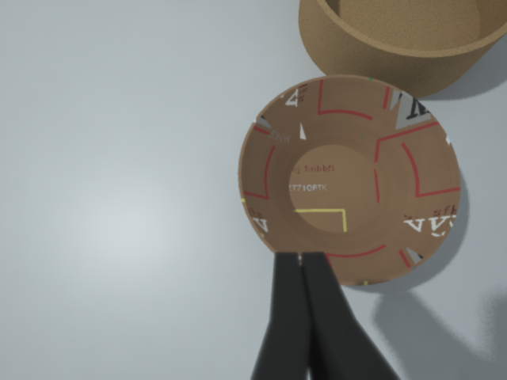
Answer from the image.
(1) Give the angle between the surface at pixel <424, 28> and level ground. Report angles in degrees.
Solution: 0 deg.
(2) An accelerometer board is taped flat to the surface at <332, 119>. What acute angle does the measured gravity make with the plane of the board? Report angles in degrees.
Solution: 41 deg.
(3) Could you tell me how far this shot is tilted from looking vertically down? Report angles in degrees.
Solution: 14 deg.
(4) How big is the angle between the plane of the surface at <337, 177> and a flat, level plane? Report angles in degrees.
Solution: 0 deg.
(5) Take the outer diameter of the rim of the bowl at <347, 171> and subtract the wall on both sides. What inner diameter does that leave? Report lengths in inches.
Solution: 4.2 inches.
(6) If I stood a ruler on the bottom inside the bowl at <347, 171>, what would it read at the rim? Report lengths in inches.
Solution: 1.2 inches.
